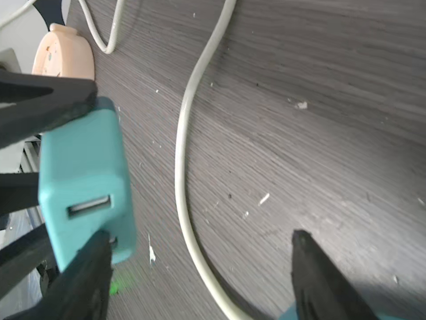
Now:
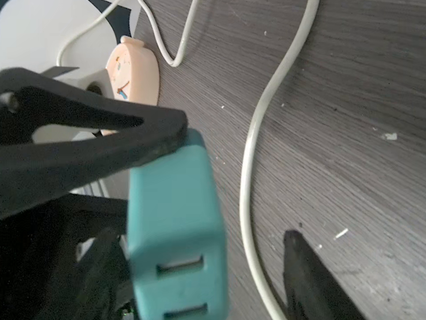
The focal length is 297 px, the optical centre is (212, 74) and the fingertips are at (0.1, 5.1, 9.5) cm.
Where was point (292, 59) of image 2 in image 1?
[218, 39]
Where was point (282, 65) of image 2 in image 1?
[209, 44]
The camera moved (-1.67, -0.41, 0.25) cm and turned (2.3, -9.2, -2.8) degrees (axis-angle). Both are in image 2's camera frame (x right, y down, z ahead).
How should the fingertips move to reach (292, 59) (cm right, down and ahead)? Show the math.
Match in image 1: (218, 39)
Lens distortion: small
Corrected for the turn = (218, 39) rotated by (-2.3, 9.2, 2.8) degrees = (268, 52)
Parallax in x = 268 - 292 = -24 px
Pixels from centre = 268 - 212 = 56 px
Depth = (focal length * move right - pixels from centre * move ahead) / parallax = (297 * (-1.67) - 56 * 0.25) / (-24) = (-495.99 - 14) / (-24) = -509.99 / (-24) = 21.2 cm
Right of the camera = (x - centre x) * depth / focal length = (292 - 212) * 21.2 / 297 = 5.7 cm
Down from the camera = (y - centre y) * depth / focal length = (59 - 74) * 21.2 / 297 = -1.1 cm
From the fingertips = (right, down, depth) - fingertips = (5.7, -1.1, 21.2) - (0.1, 5.1, 9.5) = (5.6, -6.2, 11.7) cm
Would the fingertips close on that exact spot? no
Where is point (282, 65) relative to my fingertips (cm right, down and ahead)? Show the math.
Match in image 1: (209, 44)
Lens distortion: small
Corrected for the turn = (209, 44) rotated by (-2.3, 9.2, 2.8) degrees = (258, 57)
Parallax in x = 258 - 282 = -24 px
Pixels from centre = 258 - 212 = 46 px
Depth = (focal length * move right - pixels from centre * move ahead) / parallax = (297 * (-1.67) - 46 * 0.25) / (-24) = (-495.99 - 11.5) / (-24) = -507.49 / (-24) = 21.1 cm
Right of the camera = (x - centre x) * depth / focal length = (282 - 212) * 21.1 / 297 = 5.0 cm
Down from the camera = (y - centre y) * depth / focal length = (65 - 74) * 21.1 / 297 = -0.6 cm
From the fingertips = (right, down, depth) - fingertips = (5.0, -0.6, 21.1) - (0.1, 5.1, 9.5) = (4.9, -5.7, 11.6) cm
Would the fingertips close on that exact spot? no
